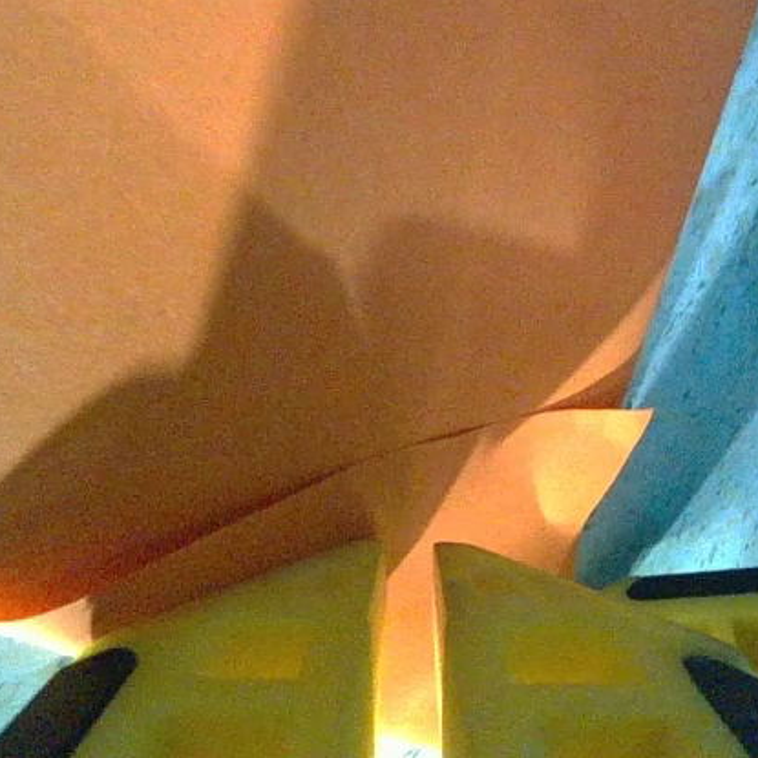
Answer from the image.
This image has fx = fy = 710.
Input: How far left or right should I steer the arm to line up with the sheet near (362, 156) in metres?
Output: left: 0.005
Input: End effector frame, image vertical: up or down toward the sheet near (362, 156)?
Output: up
